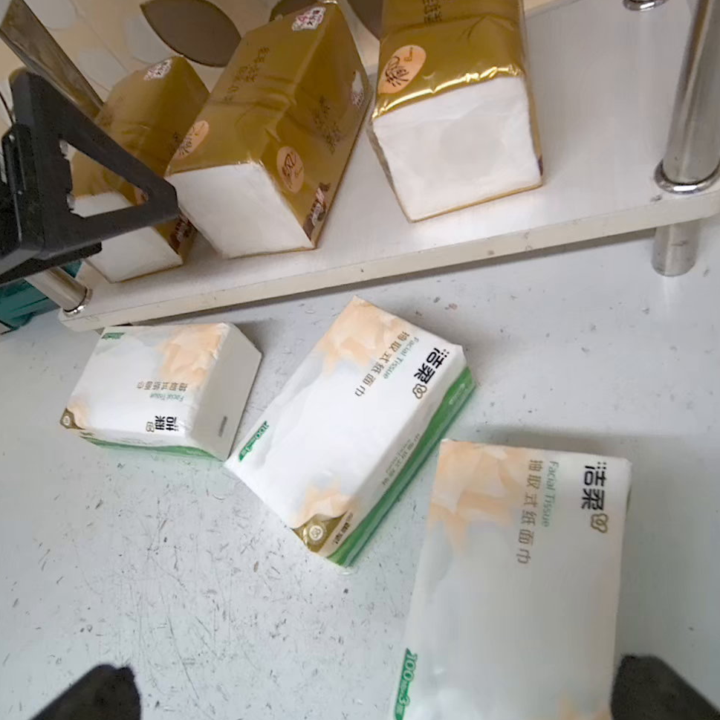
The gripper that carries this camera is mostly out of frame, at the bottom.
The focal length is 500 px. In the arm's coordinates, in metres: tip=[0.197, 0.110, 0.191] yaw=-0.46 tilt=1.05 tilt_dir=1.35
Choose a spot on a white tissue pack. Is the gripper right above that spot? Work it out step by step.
White tissue pack: pixel (498, 709)
Going straight down, the gripper lands at: (491, 714)
Error right in the picture: about 0.004 m
Error up in the picture: about 0.002 m
Picture right, in the arm's axes = (cos(yaw), sin(yaw)) = (cos(-0.46), sin(-0.46)) = (0.896, -0.444)
Picture up, in the arm's axes = (-sin(yaw), cos(yaw)) = (0.444, 0.896)
Move = error right * picture right + error up * picture up = 0.004 * (0.896, -0.444) + 0.002 * (0.444, 0.896) = (0.004, 0.000) m
New position = tip + move = (0.197, 0.110) + (0.004, 0.000) = (0.201, 0.110) m
Length of the move = sqrt(0.004^2 + 0.000^2) = 0.004 m
Lined up (within 0.02 m)? 0.004 < 0.02, so yes
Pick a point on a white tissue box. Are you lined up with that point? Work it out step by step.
White tissue box: pixel (335, 449)
Going straight down, the gripper lands at: (491, 714)
Error right in the picture: about -0.072 m
Error up in the picture: about 0.124 m
Picture right, in the arm's axes = (cos(yaw), sin(yaw)) = (cos(-0.46), sin(-0.46)) = (0.896, -0.444)
Picture up, in the arm's axes = (-sin(yaw), cos(yaw)) = (0.444, 0.896)
Move = error right * picture right + error up * picture up = -0.072 * (0.896, -0.444) + 0.124 * (0.444, 0.896) = (-0.009, 0.143) m
New position = tip + move = (0.197, 0.110) + (-0.009, 0.143) = (0.188, 0.253) m
Length of the move = sqrt((-0.009)^2 + 0.143^2) = 0.143 m
Lined up (within 0.02 m)? 0.143 >= 0.02, so no
